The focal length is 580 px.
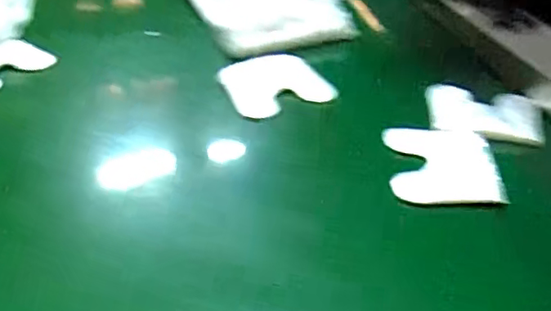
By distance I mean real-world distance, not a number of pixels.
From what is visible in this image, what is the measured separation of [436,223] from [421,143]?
13.6 cm

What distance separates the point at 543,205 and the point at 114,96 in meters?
0.580

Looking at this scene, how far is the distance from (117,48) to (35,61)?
11.2cm

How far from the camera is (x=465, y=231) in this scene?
2.284ft

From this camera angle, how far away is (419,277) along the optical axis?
74.2 centimetres

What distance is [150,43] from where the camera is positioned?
0.849m

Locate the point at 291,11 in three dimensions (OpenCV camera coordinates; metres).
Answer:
(0.024, -0.213, 0.854)

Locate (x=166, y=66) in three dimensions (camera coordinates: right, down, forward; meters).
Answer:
(-0.162, -0.131, 0.856)

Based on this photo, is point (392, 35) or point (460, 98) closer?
point (460, 98)

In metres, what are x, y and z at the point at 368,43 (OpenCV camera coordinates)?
(0.138, -0.166, 0.861)

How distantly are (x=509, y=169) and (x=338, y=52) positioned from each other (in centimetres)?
32.1

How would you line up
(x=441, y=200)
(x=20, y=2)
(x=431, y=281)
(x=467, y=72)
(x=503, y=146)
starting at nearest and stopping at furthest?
1. (x=441, y=200)
2. (x=503, y=146)
3. (x=431, y=281)
4. (x=467, y=72)
5. (x=20, y=2)

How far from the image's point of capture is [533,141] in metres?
0.648

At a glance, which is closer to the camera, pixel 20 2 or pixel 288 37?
pixel 288 37

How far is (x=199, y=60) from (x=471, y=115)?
40.3 centimetres

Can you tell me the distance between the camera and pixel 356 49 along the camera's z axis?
862 millimetres

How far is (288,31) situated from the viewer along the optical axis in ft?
2.622

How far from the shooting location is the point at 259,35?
0.776 meters

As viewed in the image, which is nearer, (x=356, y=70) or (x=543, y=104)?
(x=543, y=104)

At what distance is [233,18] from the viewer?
33.74 inches

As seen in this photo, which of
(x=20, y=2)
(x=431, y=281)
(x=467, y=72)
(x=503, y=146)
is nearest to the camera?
(x=503, y=146)

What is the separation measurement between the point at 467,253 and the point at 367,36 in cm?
34.7

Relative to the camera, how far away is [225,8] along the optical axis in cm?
87.9
